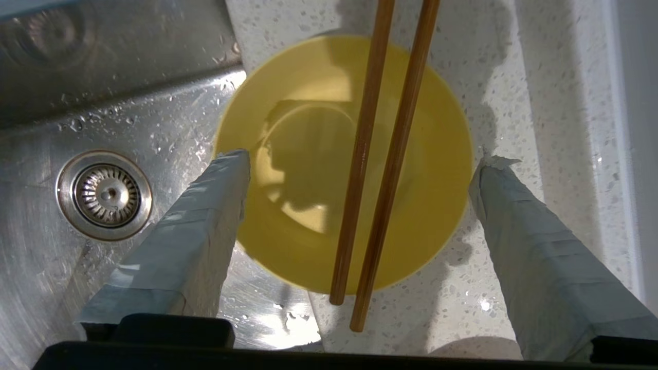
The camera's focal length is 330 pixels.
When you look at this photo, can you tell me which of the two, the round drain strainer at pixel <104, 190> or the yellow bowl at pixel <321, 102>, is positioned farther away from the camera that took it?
round drain strainer
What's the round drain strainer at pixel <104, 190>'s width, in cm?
12.1
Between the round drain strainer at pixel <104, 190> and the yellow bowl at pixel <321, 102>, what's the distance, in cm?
37.6
